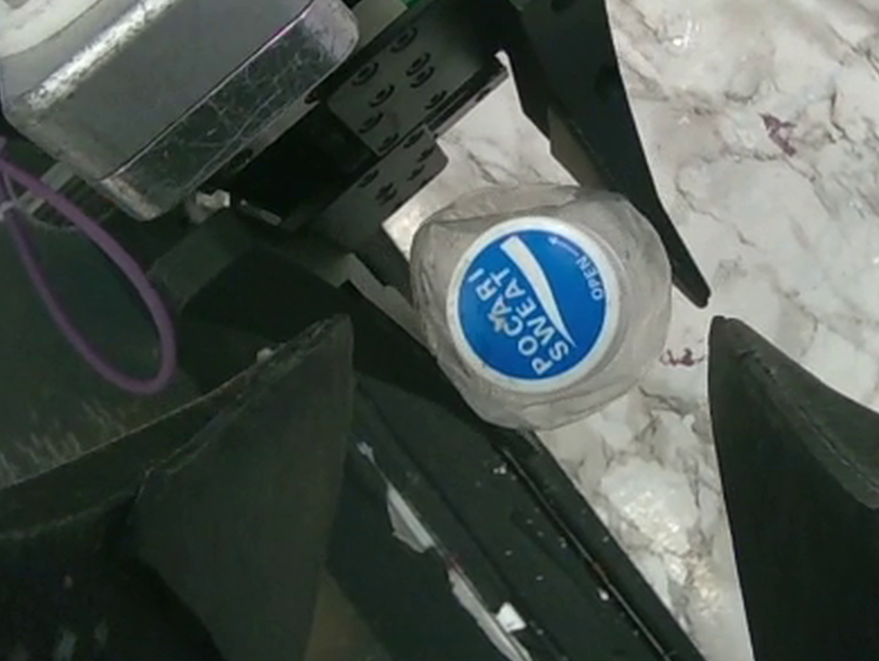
Question: If I'm looking through this camera, how far away is the blue cap? Give it in millimeters.
Answer: 145 mm

